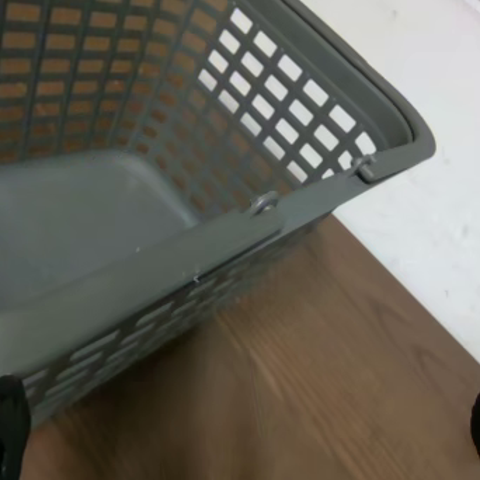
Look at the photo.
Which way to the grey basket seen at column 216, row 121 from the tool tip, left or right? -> left
